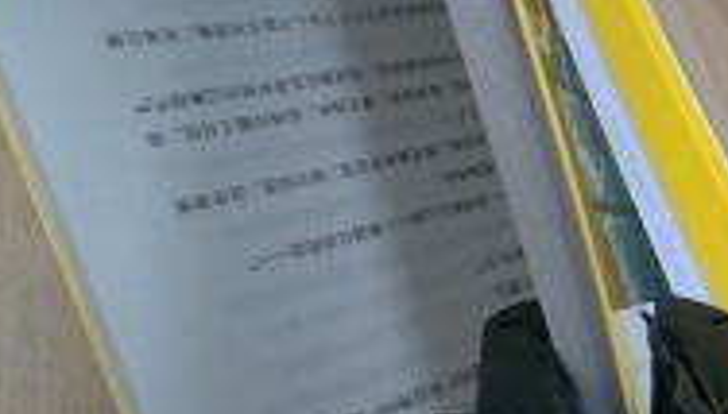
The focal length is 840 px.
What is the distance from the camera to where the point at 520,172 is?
9.2 cm

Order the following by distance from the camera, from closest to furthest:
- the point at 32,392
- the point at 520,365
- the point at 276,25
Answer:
the point at 520,365
the point at 32,392
the point at 276,25

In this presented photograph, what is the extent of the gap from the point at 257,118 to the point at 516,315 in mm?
91

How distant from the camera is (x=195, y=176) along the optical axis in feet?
0.552

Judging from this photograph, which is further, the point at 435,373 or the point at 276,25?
the point at 276,25

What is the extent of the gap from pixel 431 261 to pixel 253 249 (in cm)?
3.6

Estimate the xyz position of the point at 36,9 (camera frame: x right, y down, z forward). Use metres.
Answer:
(-0.058, -0.035, 0.173)

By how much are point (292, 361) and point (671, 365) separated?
3.46 inches

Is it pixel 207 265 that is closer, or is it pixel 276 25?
pixel 207 265

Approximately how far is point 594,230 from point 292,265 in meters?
0.086

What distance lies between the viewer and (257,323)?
6.29 inches

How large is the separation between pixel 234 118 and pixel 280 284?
0.035 m

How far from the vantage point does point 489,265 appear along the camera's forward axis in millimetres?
181

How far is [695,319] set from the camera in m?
0.089

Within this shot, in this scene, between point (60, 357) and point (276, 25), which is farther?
point (276, 25)

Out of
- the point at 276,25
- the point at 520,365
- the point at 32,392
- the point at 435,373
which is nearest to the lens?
the point at 520,365

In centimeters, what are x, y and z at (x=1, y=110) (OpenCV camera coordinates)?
(-6.1, -1.6, 16.3)

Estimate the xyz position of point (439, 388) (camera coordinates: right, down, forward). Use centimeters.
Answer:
(1.5, 3.6, 16.5)

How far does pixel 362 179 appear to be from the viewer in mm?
179

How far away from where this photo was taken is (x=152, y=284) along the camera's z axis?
6.18 inches

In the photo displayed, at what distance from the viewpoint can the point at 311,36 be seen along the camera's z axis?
19.1 cm

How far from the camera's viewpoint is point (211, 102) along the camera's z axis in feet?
0.578

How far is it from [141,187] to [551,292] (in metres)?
0.096
